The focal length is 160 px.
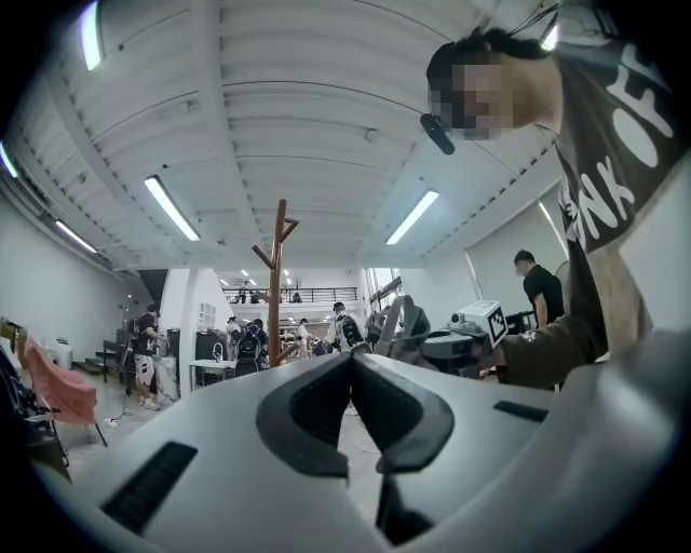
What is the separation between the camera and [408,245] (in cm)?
361.9

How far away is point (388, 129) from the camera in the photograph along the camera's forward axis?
1.267m

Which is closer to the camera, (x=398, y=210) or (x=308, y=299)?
(x=398, y=210)

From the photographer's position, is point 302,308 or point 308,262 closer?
point 308,262

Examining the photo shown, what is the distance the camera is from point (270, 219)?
7.651 ft

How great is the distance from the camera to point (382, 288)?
4895mm

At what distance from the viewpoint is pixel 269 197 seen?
1927 mm

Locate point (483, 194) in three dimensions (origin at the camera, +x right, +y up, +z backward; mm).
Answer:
(2309, 1372, -2139)

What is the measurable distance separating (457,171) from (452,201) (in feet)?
2.147

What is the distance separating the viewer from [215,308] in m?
4.201

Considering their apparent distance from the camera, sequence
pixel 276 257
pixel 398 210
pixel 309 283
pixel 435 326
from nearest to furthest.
pixel 276 257, pixel 398 210, pixel 435 326, pixel 309 283

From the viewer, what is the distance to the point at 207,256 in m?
2.869

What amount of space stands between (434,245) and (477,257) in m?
1.075

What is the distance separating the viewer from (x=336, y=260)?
3654mm

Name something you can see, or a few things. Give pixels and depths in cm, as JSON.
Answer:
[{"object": "coat stand", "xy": [274, 282], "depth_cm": 49.6}]

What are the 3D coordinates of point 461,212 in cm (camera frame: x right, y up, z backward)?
(213.1, 118.2, -258.0)

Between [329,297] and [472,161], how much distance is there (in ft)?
15.050

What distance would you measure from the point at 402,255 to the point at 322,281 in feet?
7.973
